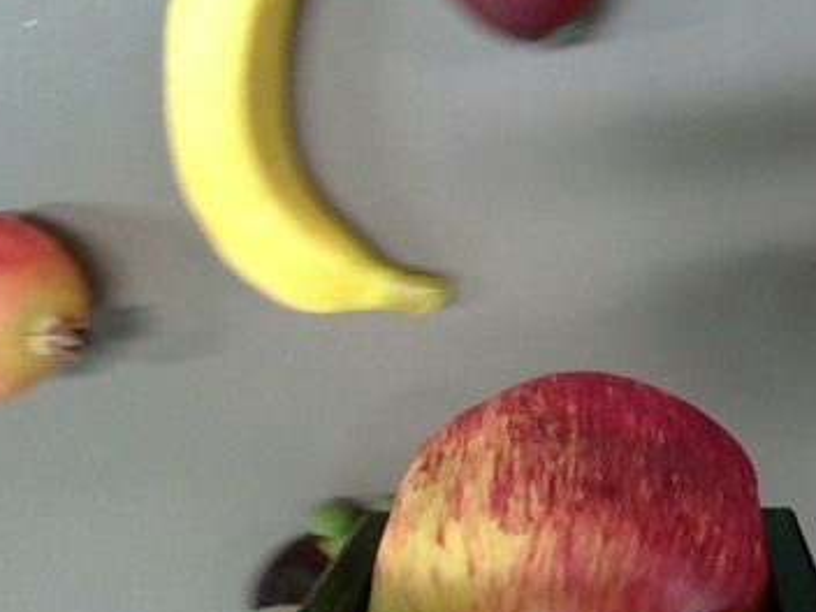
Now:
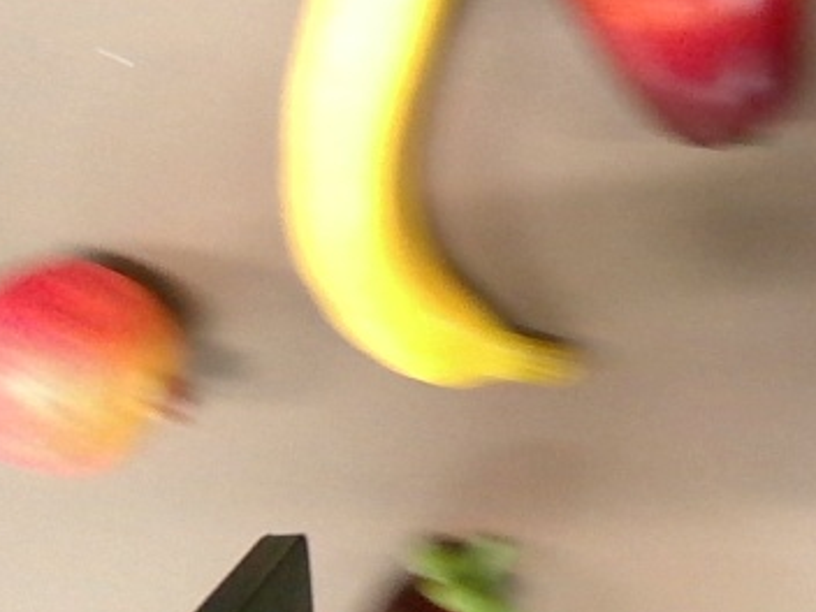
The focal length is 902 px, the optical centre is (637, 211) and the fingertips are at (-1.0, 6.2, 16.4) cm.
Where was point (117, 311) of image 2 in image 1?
[16, 247]
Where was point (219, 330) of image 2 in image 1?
[127, 287]
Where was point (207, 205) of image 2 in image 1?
[113, 158]
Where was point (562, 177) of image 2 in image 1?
[419, 101]
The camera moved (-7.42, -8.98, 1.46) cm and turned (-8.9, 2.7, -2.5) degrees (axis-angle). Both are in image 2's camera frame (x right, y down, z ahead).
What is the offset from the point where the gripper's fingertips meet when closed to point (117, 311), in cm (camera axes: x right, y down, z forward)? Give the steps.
Same point in image 1: (16, 247)
Lens distortion: small
Without the rotation = (16, 247) rotated by (8.9, -2.7, 2.5) degrees = (-52, 76)
Parallax in y = 76 - 311 = -235 px
Pixels from centre = 76 - 211 = -135 px
Depth = (focal length * move down - pixels from centre * move ahead) / parallax = (902 * (-8.98) - (-135) * 1.46) / (-235) = (-8099.96 - (-197.1)) / (-235) = -7902.86 / (-235) = 33.6 cm
Right of the camera ≈ -19.6 cm
Down from the camera ≈ 3.8 cm
Offset = (right, down, depth) - fingertips = (-19.6, 3.8, 33.6) - (-1.0, 6.2, 16.4) = (-18.6, -2.4, 17.2) cm
If I closed now, would that point be between the fingertips? no
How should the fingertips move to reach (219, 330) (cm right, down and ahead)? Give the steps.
Same point in image 1: (127, 287)
Lens distortion: small
Without the rotation = (127, 287) rotated by (8.9, -2.7, 2.5) degrees = (69, 123)
Parallax in y = 123 - 330 = -207 px
Pixels from centre = 123 - 211 = -88 px
Depth = (focal length * move down - pixels from centre * move ahead) / parallax = (902 * (-8.98) - (-88) * 1.46) / (-207) = (-8099.96 - (-128.48)) / (-207) = -7971.48 / (-207) = 38.5 cm
Right of the camera ≈ -18.0 cm
Down from the camera ≈ 5.1 cm
Offset = (right, down, depth) - fingertips = (-18.0, 5.1, 38.5) - (-1.0, 6.2, 16.4) = (-17.0, -1.1, 22.1) cm
If I closed now, would that point be between the fingertips? no
